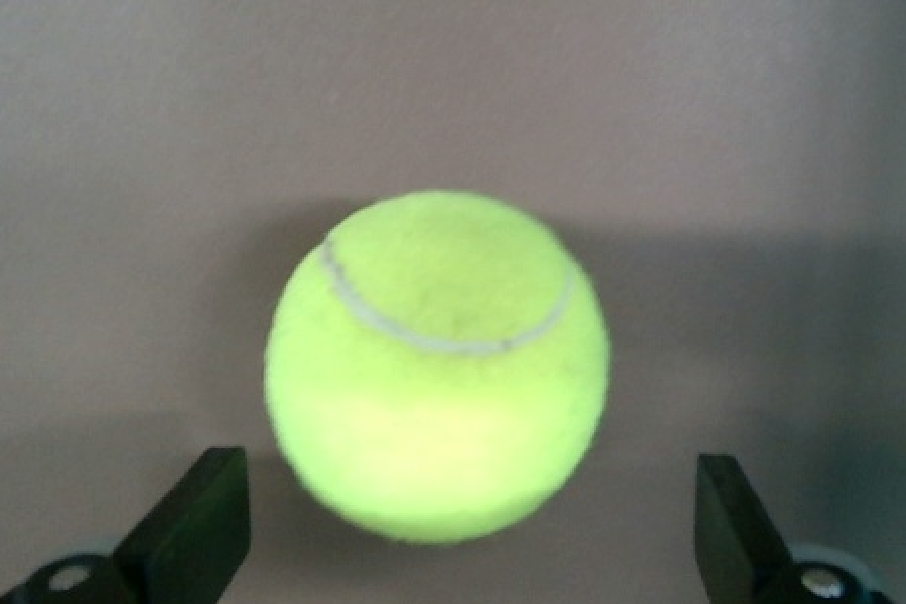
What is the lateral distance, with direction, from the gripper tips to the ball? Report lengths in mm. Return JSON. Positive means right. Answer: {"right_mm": -5}
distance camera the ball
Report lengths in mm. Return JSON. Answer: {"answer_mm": 135}
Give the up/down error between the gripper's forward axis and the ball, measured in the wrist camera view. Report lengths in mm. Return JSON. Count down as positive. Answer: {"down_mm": -32}
